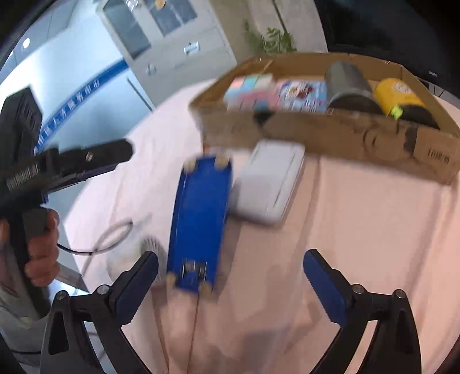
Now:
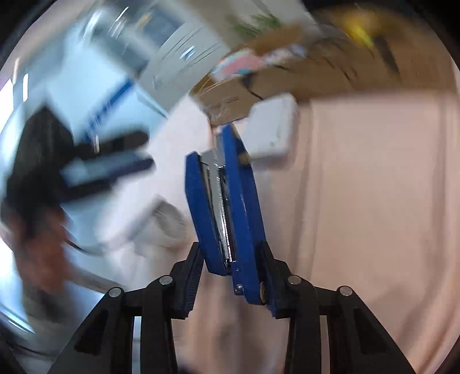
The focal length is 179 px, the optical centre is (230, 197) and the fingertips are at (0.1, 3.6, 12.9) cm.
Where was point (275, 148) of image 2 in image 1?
[269, 211]
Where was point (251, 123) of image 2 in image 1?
[252, 167]
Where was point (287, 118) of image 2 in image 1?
[291, 175]
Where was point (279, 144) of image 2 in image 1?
[274, 208]
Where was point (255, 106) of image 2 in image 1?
[260, 142]
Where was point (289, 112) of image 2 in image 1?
[296, 168]
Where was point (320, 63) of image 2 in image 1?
[343, 123]
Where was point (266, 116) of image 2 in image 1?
[269, 163]
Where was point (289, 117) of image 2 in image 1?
[293, 175]
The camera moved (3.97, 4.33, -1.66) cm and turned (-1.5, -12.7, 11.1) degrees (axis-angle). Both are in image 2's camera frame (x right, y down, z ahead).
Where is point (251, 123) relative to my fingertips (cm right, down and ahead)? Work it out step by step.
Match in image 1: (252, 167)
Lens distortion: small
With the camera's turn undone = (252, 167) rotated by (1.5, 12.7, -11.1) degrees = (287, 153)
Disparity in x = 287 − 251 = 36 px
Pixels from centre = 287 − 230 = 57 px
Depth = (focal length × move right − pixels from centre × move ahead) ÷ disparity = (179 × 3.97 − 57 × (-1.66)) ÷ 36 = (710.63 − (-94.62)) ÷ 36 = 805.25 ÷ 36 = 22.4 cm
Right of the camera ≈ 2.8 cm
Down from the camera ≈ -9.9 cm
Offset = (right, down, depth) − fingertips = (2.8, -9.9, 22.4) − (0.1, 3.6, 12.9) = (2.7, -13.5, 9.5) cm
Is that point where the fingertips would close? no
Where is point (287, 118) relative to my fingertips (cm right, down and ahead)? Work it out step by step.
Match in image 1: (291, 175)
Lens distortion: large, but it mostly cancels out here
With the camera's turn undone = (291, 175) rotated by (1.5, 12.7, -11.1) degrees = (333, 151)
Disparity in x = 333 − 287 = 46 px
Pixels from centre = 333 − 230 = 103 px
Depth = (focal length × move right − pixels from centre × move ahead) ÷ disparity = (179 × 3.97 − 103 × (-1.66)) ÷ 46 = (710.63 − (-170.98)) ÷ 46 = 881.61 ÷ 46 = 19.2 cm
Right of the camera ≈ 6.8 cm
Down from the camera ≈ -9.6 cm
Offset = (right, down, depth) − fingertips = (6.8, -9.6, 19.2) − (0.1, 3.6, 12.9) = (6.7, -13.2, 6.3) cm
Is that point where the fingertips would close? no
